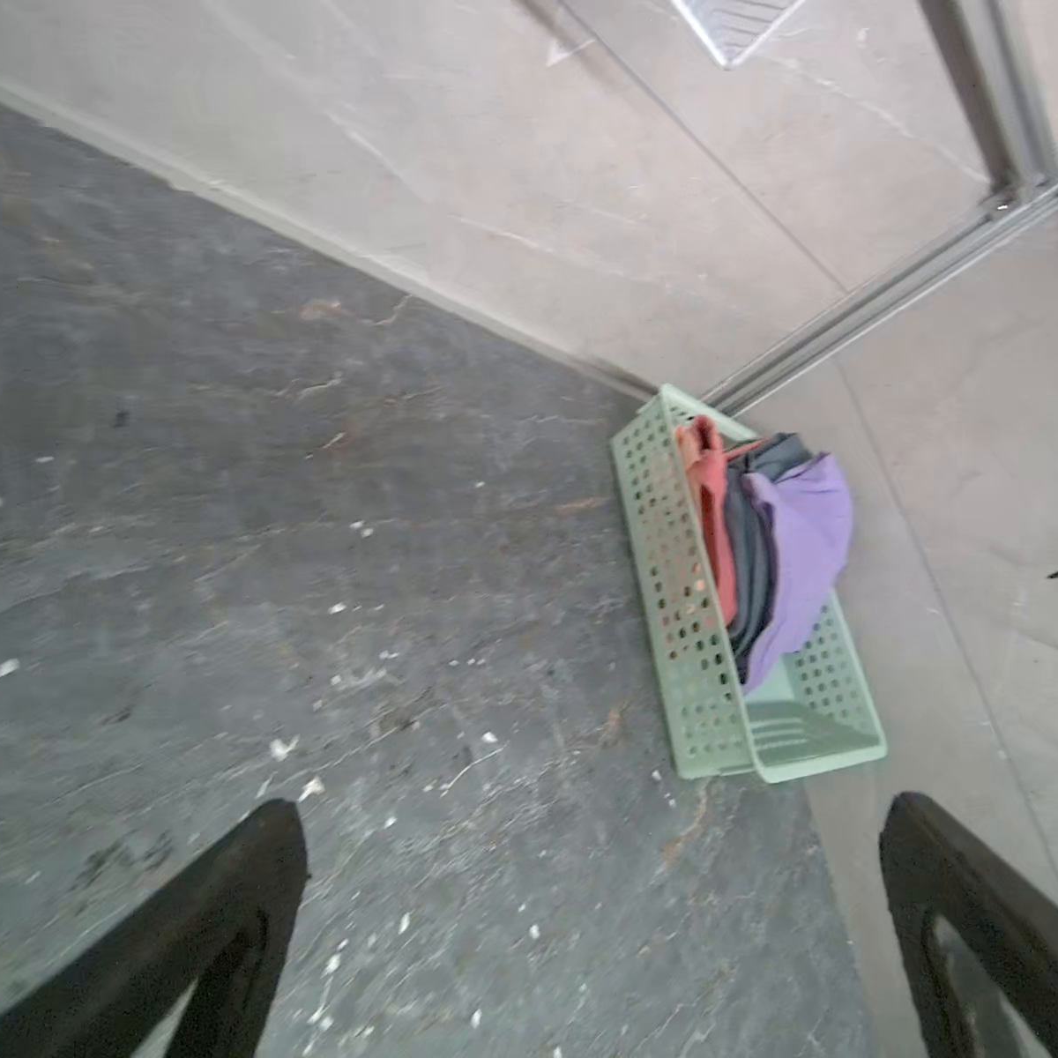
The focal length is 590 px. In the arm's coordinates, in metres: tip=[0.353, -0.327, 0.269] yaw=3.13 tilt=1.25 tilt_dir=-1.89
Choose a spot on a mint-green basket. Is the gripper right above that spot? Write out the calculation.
Mint-green basket: at (664, 549)
Where the gripper would land: (165, 947)
Gap right in the picture ≈ 0.281 m
Gap up in the picture ≈ 0.284 m
Picture right, in the arm's axes = (cos(yaw), sin(yaw)) = (cos(3.13), sin(3.13)) = (-1.000, 0.012)
Picture up, in the arm's axes = (-sin(yaw), cos(yaw)) = (-0.012, -1.000)
Move = gap right × picture right + gap up × picture up = 0.281 × (-1.000, 0.012) + 0.284 × (-0.012, -1.000) = (-0.284, -0.281) m
New position = tip + move = (0.353, -0.327) + (-0.284, -0.281) = (0.069, -0.608) m
Distance to move = √((-0.284)² + (-0.281)²) = 0.400 m
Lined up (within 0.02 m)? 0.400 ≥ 0.02, so no
